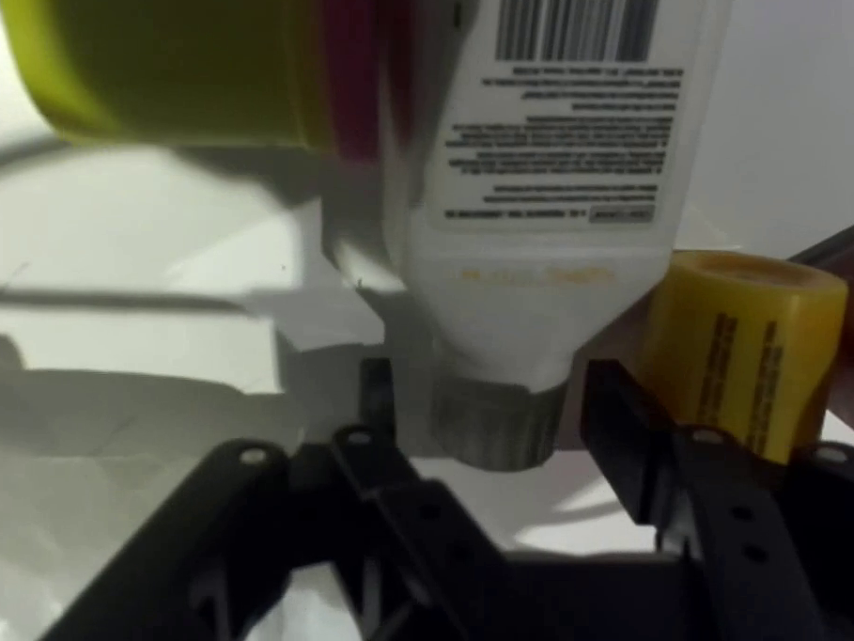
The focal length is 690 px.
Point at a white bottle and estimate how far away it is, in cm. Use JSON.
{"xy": [549, 66], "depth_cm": 10.3}
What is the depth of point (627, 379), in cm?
15.0
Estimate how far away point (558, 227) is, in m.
0.114
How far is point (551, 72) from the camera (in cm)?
10.4
